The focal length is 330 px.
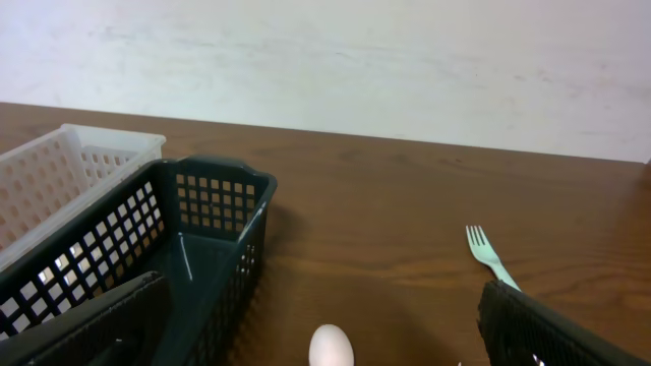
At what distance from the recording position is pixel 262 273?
31.8 cm

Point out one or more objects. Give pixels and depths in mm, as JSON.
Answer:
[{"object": "fork", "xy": [490, 257], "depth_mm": 356}, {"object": "dark basket", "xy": [154, 255], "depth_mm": 323}]

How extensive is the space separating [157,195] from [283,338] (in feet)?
0.588

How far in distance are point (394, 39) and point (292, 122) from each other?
22.1cm

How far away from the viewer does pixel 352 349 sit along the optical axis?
0.851 ft

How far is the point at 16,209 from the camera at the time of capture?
0.303 metres

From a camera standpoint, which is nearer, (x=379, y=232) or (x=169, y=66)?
(x=379, y=232)

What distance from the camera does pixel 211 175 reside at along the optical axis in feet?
1.051

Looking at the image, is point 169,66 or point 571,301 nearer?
point 571,301

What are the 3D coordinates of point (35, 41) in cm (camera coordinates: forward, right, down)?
(56.5, -49.6, -24.3)

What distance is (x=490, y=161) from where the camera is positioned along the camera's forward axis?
567 mm

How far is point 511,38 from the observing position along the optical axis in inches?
19.67

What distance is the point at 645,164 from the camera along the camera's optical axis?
1.963 ft

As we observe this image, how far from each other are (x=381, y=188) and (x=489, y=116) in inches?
10.31

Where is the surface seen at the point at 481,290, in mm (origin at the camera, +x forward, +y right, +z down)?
(319, 155, 106)

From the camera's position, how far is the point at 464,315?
0.959ft

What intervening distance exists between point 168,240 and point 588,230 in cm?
50.3

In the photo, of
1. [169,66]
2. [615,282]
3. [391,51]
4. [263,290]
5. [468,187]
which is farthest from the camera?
[169,66]
